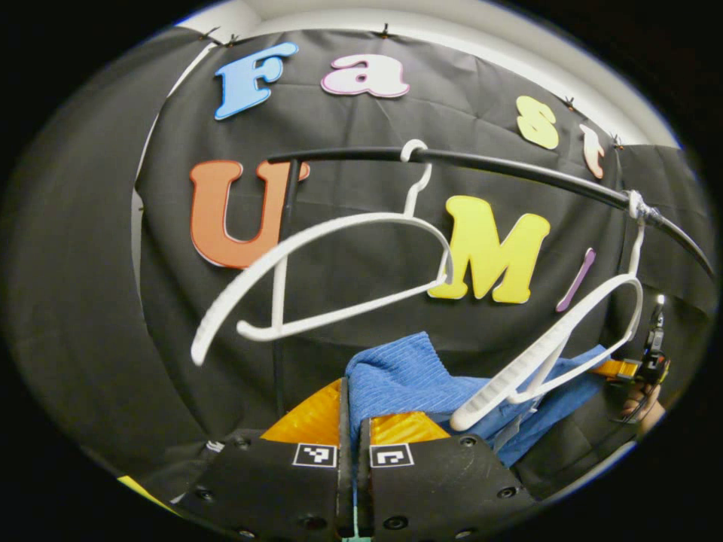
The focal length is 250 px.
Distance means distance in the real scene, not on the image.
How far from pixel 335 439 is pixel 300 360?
22.00 inches

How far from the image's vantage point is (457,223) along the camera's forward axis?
19.75 inches

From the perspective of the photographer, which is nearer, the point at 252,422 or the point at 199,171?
the point at 199,171

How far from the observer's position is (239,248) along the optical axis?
0.491 meters

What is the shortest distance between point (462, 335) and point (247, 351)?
595mm

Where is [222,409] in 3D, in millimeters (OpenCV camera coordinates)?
(-523, 592, 650)

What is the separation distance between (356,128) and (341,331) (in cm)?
53.8

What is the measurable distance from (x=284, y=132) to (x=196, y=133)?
0.811 ft

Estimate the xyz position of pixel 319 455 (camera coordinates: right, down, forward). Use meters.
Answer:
(-0.013, 0.067, 0.054)

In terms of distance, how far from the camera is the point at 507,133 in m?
0.451

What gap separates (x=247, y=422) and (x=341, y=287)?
80.5 cm

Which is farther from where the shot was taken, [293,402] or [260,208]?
[293,402]

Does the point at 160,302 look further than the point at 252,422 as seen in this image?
No

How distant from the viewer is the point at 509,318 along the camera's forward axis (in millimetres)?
589

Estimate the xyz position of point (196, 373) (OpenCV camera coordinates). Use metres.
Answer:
(-0.547, 0.385, 0.587)

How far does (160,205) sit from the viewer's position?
431mm

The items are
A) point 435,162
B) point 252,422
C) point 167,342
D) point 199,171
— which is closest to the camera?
point 435,162

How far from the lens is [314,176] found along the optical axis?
0.469 metres

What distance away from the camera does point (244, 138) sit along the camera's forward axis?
1.416ft

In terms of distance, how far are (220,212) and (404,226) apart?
0.418m

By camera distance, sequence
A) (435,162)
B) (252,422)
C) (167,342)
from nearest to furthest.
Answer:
(435,162), (167,342), (252,422)

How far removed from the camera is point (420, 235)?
1.666 ft

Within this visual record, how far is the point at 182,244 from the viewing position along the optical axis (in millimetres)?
474
